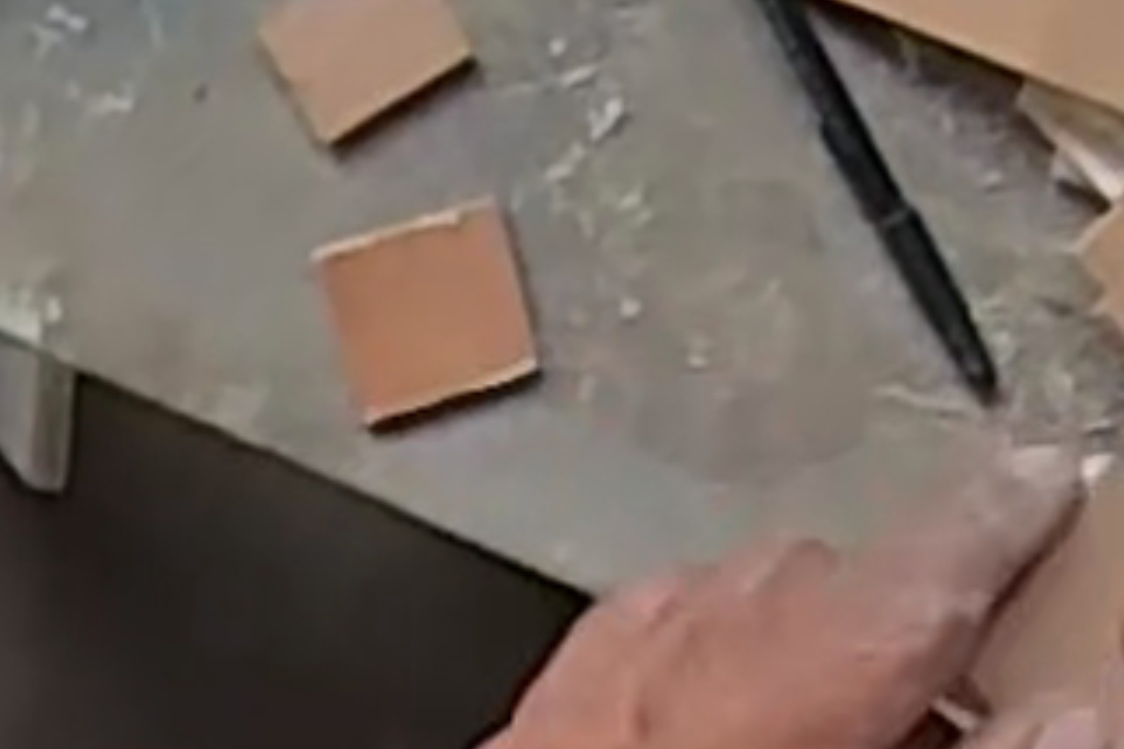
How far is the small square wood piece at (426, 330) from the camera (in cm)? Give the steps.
Edge pixels: (336, 342), (525, 287)
Physical span ≈ 4.2 cm
Apparent span = √((525 − 336)² + (342 − 287)²) = 197 px
Focal length ≈ 2690 px
Depth = focal length × physical span ÷ apparent span = 2690 × 4.2 ÷ 197 = 57.4 cm
